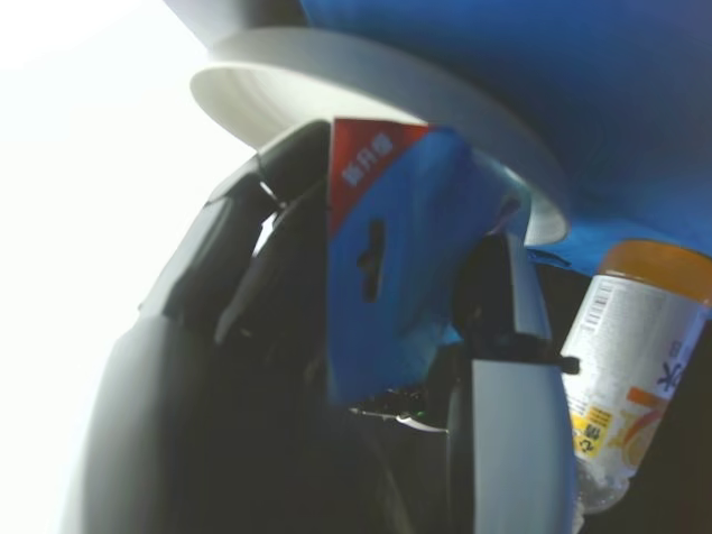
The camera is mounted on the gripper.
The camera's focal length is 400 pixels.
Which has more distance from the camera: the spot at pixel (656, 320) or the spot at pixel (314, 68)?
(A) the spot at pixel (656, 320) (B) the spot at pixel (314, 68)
(A) the spot at pixel (656, 320)

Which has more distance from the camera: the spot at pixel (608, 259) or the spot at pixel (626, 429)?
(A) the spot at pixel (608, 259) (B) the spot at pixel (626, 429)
(A) the spot at pixel (608, 259)

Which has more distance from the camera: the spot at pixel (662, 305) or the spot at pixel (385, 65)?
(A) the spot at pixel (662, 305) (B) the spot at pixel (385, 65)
(A) the spot at pixel (662, 305)

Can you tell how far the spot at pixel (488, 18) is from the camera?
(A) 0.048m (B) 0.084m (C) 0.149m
(B) 0.084m

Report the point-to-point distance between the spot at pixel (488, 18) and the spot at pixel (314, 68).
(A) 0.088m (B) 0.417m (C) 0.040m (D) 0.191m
(C) 0.040m

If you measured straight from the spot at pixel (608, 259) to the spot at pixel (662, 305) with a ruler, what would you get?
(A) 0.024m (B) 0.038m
(B) 0.038m

